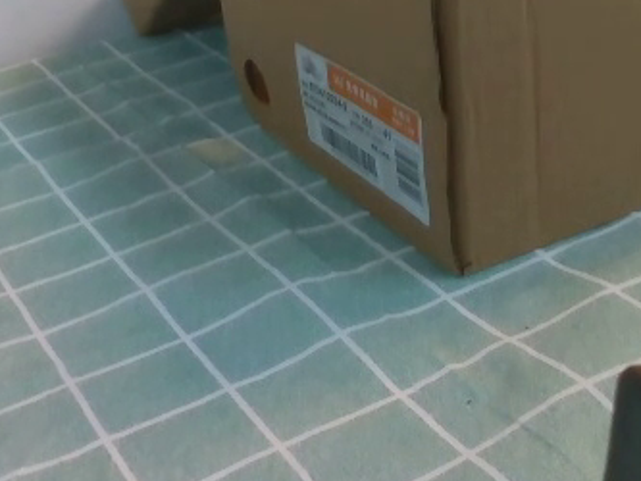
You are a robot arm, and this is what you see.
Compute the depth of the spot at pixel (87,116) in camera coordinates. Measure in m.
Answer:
0.624
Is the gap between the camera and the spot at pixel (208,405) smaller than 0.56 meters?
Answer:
Yes.
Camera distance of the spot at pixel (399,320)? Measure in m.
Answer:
0.422
